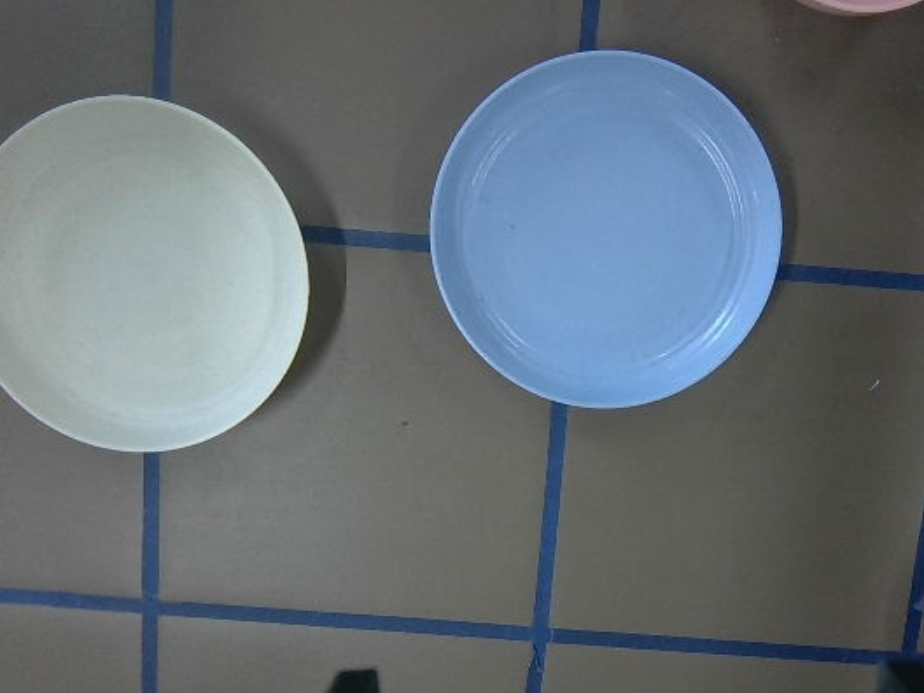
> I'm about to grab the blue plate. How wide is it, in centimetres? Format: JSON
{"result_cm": 20.2}
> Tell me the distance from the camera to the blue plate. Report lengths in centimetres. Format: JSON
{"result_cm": 48.1}
